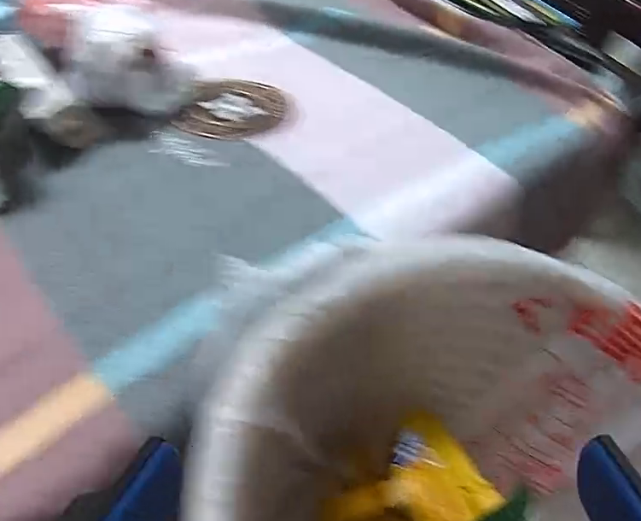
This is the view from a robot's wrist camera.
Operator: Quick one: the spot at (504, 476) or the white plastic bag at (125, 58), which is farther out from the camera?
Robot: the spot at (504, 476)
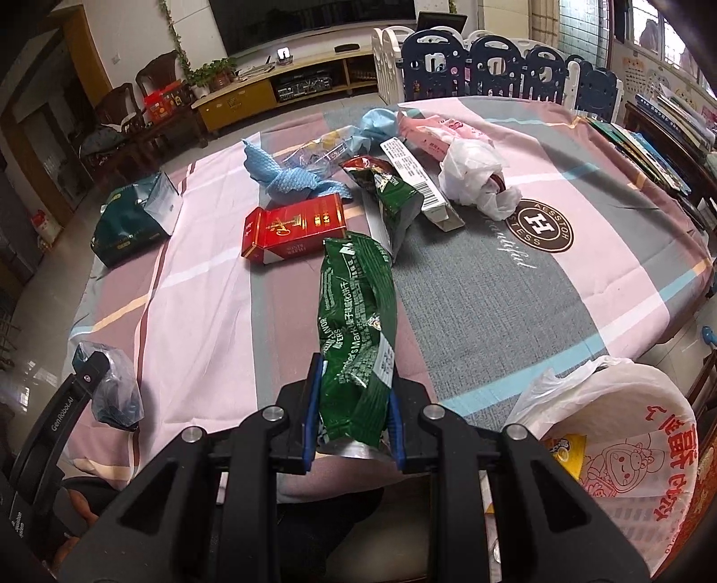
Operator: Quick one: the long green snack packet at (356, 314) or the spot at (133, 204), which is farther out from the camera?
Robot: the spot at (133, 204)
